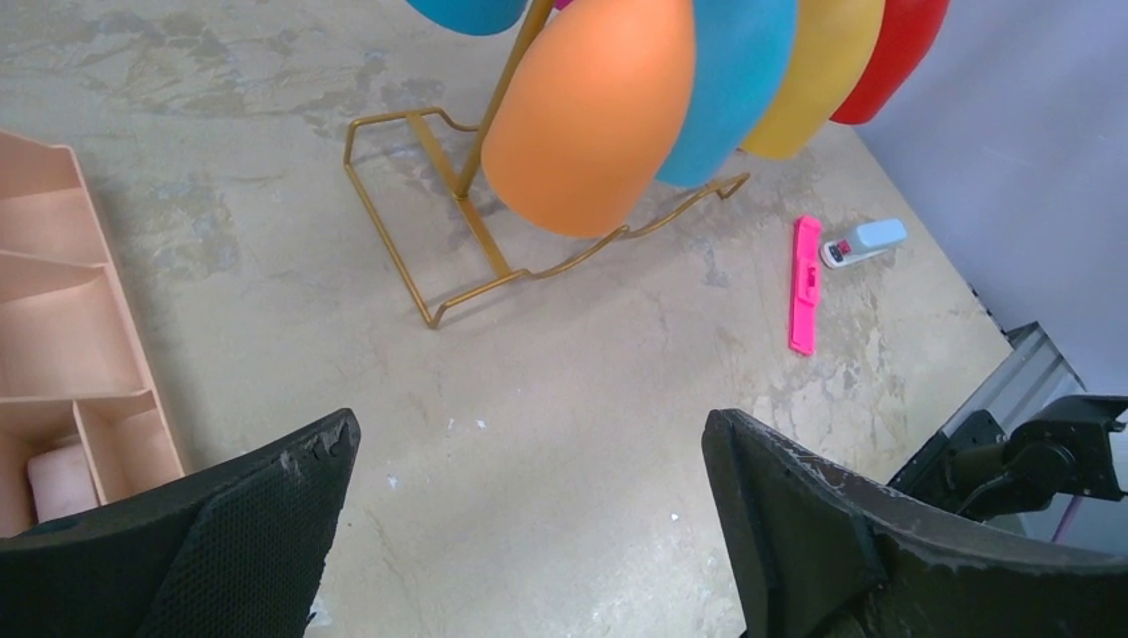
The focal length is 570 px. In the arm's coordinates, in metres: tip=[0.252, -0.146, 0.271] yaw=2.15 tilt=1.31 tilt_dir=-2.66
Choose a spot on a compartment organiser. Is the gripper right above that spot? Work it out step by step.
Compartment organiser: pixel (44, 471)
Where the gripper would land: (415, 530)
Gap right in the picture ≈ -0.184 m
Gap up in the picture ≈ 0.013 m
Picture right, in the arm's axes = (cos(yaw), sin(yaw)) = (cos(2.15), sin(2.15)) = (-0.547, 0.837)
Picture up, in the arm's axes = (-sin(yaw), cos(yaw)) = (-0.837, -0.547)
Move = gap right * picture right + gap up * picture up = -0.184 * (-0.547, 0.837) + 0.013 * (-0.837, -0.547) = (0.090, -0.161) m
Target = tip + move = (0.252, -0.146) + (0.090, -0.161) = (0.342, -0.307) m
Length of the move = sqrt(0.090^2 + (-0.161)^2) = 0.184 m
Lined up (within 0.02 m)? 0.184 >= 0.02, so no
